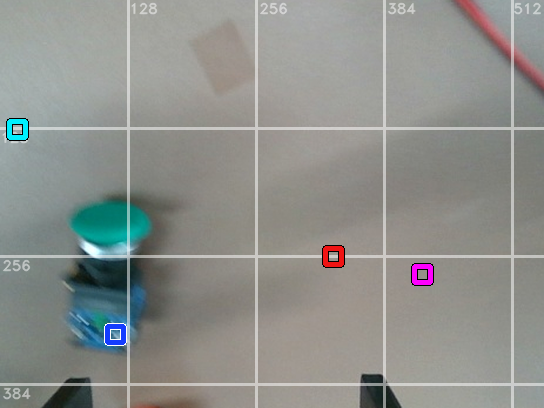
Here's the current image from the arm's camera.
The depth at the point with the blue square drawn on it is 24.2 cm.
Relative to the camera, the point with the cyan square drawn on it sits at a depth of 23.3 cm.
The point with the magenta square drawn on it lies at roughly 26.9 cm from the camera.
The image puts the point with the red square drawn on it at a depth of 26.3 cm.
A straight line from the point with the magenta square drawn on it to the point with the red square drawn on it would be 5.5 cm long.
